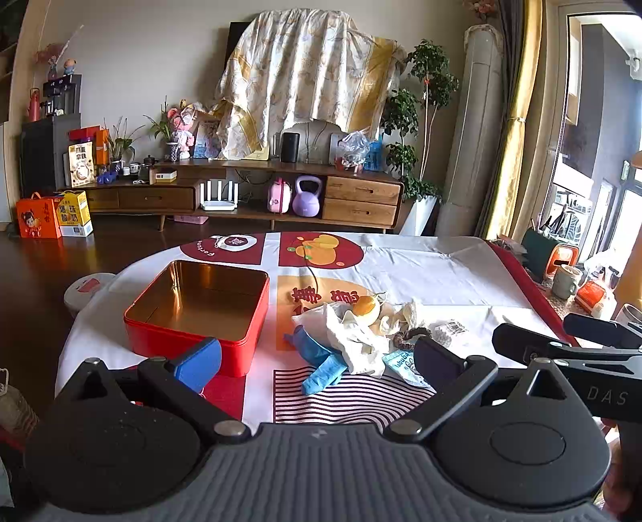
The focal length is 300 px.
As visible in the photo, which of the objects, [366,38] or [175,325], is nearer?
[175,325]

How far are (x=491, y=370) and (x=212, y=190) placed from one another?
81.58 inches

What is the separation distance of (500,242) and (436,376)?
0.878 metres

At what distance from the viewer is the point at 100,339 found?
0.366 meters

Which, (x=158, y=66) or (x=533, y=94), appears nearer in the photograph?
(x=533, y=94)

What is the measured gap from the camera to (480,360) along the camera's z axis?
8.9 centimetres

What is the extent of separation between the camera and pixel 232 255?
2.194ft

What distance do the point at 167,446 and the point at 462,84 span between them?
234.0cm

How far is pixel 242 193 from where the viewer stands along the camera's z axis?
6.827ft

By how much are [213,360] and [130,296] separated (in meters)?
0.456

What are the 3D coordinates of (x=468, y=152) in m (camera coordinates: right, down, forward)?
(1.035, -0.796, 1.782)

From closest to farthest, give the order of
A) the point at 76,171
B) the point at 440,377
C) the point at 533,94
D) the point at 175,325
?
1. the point at 440,377
2. the point at 175,325
3. the point at 533,94
4. the point at 76,171

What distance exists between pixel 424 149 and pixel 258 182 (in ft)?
3.932

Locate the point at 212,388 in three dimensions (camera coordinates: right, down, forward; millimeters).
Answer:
(-132, 150, 339)

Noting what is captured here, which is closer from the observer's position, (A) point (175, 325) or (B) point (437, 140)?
(A) point (175, 325)

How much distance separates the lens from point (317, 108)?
5.862ft

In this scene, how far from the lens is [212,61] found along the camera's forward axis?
1.635 meters

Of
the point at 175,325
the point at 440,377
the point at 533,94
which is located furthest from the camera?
the point at 533,94

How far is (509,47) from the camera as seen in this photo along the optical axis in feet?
4.304

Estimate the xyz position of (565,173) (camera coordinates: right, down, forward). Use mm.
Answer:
(1801, -685, 1550)

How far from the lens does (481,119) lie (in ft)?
5.337

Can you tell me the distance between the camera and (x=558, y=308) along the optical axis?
2.065 ft
